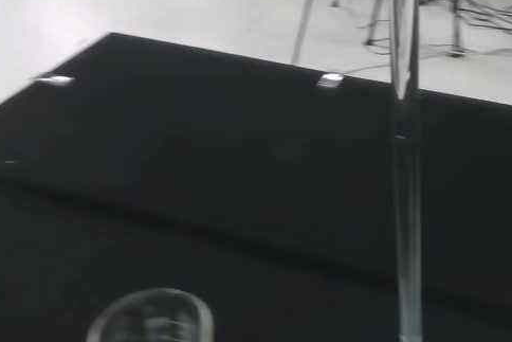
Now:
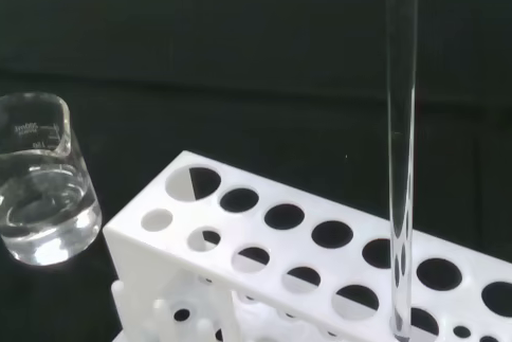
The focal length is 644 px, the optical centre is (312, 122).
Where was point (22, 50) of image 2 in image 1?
[146, 183]
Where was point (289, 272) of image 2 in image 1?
out of view
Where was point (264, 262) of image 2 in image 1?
out of view
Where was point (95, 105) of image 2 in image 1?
[214, 265]
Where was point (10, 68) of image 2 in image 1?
[133, 204]
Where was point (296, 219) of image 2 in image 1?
out of view
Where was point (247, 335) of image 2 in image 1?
out of view
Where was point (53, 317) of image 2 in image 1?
out of view
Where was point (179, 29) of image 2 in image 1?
[301, 179]
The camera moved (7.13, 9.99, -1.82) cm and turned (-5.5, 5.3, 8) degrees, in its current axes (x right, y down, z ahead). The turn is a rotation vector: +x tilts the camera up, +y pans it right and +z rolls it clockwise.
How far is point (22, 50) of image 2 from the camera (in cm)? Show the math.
Match in image 1: (146, 183)
Lens distortion: small
Corrected for the turn = (146, 183) rotated by (5.5, -5.3, -8) degrees = (88, 149)
Shift in y = 149 − 50 = 99 px
Pixels from centre = 149 − 122 = 27 px
Depth = (focal length × move down − pixels from centre × move ahead) / shift = (644 × 9.99 − 27 × (-1.82)) / 99 = (6433.56 − (-49.14)) / 99 = 6482.7 / 99 = 65.5 cm
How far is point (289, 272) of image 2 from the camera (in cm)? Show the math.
Match in image 1: out of view, so can't triangulate
Estimated depth ≈ 31.8 cm
